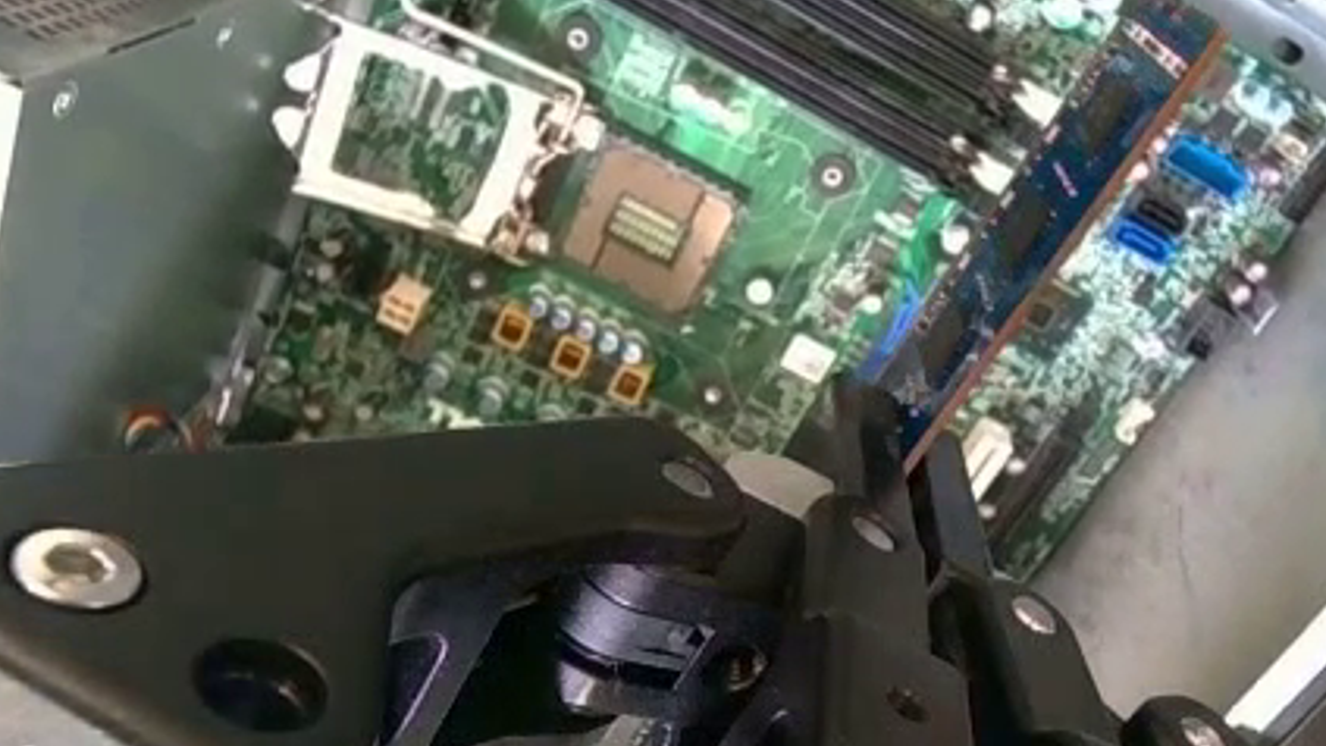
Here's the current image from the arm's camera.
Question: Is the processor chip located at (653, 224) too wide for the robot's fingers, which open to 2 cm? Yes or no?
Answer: yes

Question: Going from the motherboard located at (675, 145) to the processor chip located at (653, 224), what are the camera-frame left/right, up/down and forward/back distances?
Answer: 0.7 cm to the left / 1.9 cm down / 1.0 cm forward

